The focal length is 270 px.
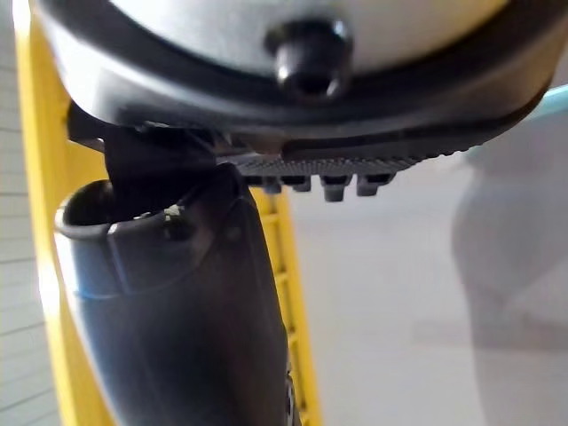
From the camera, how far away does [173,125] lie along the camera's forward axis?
0.063 meters

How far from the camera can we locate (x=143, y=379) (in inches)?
2.43

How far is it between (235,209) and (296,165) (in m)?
0.025

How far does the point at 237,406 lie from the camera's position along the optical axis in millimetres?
69

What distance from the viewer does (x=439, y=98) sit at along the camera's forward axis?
0.182 feet

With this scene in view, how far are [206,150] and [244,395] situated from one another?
6.5 cm

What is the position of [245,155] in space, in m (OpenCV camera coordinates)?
(-0.012, -0.017, 0.076)

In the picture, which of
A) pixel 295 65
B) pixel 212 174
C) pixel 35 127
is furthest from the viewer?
pixel 35 127

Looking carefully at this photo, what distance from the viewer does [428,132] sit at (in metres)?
0.063

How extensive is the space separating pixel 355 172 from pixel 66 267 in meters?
0.085

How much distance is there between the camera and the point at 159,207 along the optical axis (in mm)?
70

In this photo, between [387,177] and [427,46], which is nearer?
[427,46]

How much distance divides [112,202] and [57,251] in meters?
0.083

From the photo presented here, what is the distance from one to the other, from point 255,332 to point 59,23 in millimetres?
79

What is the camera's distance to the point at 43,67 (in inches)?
5.03

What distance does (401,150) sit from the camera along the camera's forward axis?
71 mm

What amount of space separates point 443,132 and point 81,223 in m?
0.091

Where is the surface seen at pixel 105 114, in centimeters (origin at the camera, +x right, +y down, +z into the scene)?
(-4.4, -2.4, 6.3)

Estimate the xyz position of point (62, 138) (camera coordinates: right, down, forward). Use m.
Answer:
(-0.115, -0.040, 0.136)

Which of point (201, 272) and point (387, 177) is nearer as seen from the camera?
point (201, 272)

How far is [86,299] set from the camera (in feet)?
0.204

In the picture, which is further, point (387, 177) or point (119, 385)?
point (387, 177)

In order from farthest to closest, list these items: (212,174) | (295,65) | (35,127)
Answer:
(35,127) > (212,174) > (295,65)
